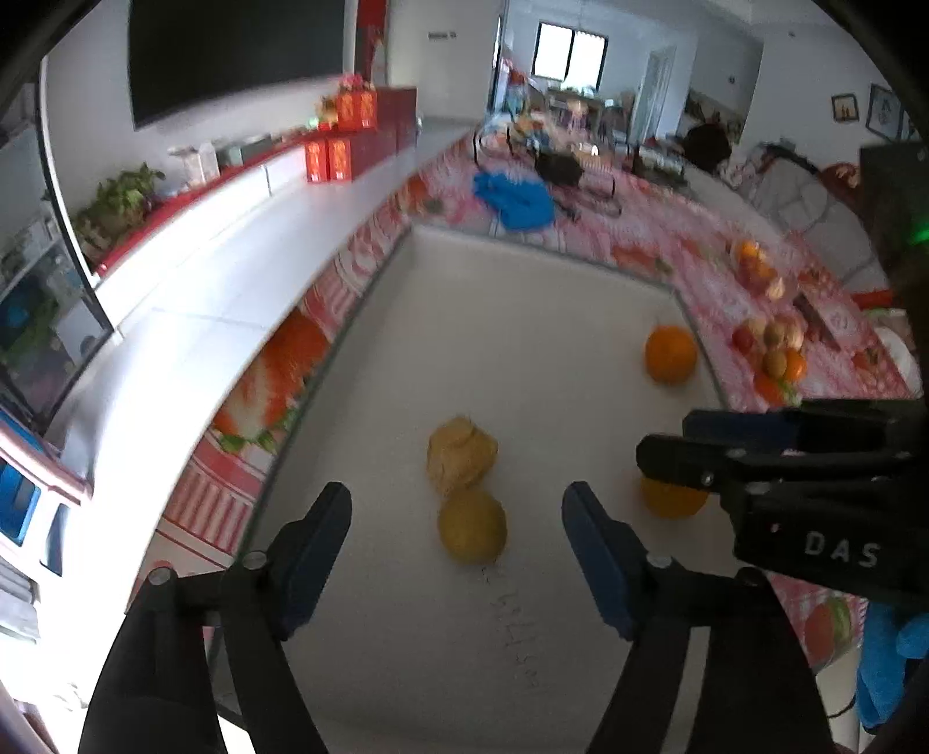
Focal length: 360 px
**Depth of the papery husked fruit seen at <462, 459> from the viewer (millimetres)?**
133 mm, roughly.

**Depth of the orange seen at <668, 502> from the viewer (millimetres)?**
134 mm, roughly.

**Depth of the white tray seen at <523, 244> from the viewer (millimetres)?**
235 mm, roughly.

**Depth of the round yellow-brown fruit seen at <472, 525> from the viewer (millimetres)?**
120 mm, roughly.

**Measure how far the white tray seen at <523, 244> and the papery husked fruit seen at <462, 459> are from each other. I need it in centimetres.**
Just about 17.3 cm.

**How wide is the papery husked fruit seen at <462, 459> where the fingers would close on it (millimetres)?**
roughly 27 mm

